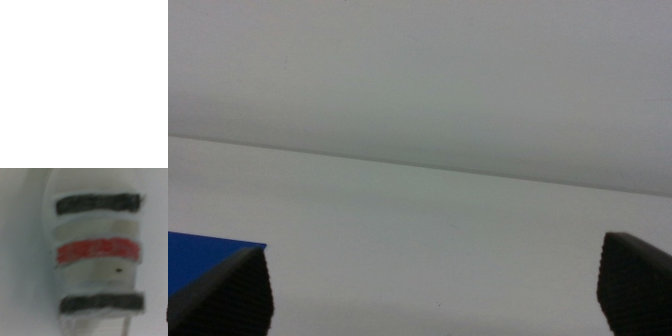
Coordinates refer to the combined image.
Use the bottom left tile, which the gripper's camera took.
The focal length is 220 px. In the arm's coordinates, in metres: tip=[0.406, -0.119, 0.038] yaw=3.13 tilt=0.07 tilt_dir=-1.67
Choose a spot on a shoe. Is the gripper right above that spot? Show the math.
Shoe: at (99, 255)
Going straight down, the gripper lands at: (79, 307)
Error right in the image ≈ 0.010 m
Error up in the image ≈ 0.032 m
Image right, in the arm's axes = (cos(yaw), sin(yaw)) = (cos(3.13), sin(3.13)) = (-1.000, 0.012)
Image up, in the arm's axes = (-sin(yaw), cos(yaw)) = (-0.012, -1.000)
Move = error right × image right + error up × image up = 0.010 × (-1.000, 0.012) + 0.032 × (-0.012, -1.000) = (-0.010, -0.032) m
New position = tip + move = (0.406, -0.119) + (-0.010, -0.032) = (0.396, -0.151) m
Distance to move = √((-0.010)² + (-0.032)²) = 0.034 m
Lined up (within 0.02 m)? 0.034 ≥ 0.02, so no
